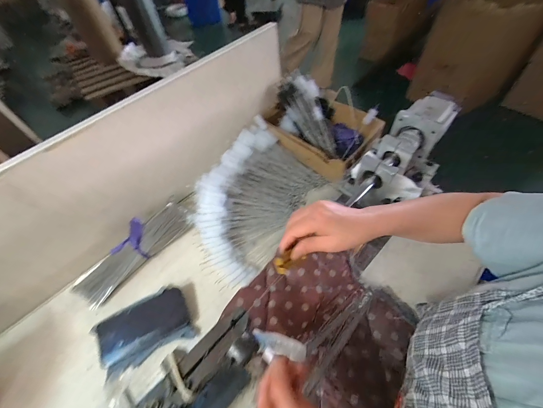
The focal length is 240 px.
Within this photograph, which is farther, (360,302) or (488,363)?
(360,302)

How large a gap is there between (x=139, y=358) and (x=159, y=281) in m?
0.139

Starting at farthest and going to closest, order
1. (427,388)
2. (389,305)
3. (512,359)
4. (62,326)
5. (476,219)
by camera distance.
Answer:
(62,326) > (389,305) > (476,219) > (427,388) > (512,359)

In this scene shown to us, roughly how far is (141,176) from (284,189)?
341mm

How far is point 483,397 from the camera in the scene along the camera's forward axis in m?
0.188

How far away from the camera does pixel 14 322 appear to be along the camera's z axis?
49.4cm

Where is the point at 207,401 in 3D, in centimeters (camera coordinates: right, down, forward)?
(-9.5, 29.6, 35.9)

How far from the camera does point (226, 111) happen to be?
0.601 m

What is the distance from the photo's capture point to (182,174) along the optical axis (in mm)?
617

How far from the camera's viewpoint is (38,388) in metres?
0.428

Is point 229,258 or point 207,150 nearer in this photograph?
point 229,258

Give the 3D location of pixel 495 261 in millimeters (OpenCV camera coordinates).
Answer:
(260, 67, 279)

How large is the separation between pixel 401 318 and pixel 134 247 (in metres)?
0.538

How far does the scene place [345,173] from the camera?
1.767 feet

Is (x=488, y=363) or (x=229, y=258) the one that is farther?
(x=229, y=258)

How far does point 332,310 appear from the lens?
1.441 ft

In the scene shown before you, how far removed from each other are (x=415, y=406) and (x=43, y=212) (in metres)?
0.614

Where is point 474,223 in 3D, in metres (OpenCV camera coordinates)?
(0.256, 0.025, 0.302)

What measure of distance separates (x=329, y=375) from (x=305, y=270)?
6.60 inches

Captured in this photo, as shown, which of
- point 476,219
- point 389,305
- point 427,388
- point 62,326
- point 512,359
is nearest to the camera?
point 512,359

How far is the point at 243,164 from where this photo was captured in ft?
1.947

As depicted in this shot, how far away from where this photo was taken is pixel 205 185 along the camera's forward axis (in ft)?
1.699

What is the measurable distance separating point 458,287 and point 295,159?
0.437m
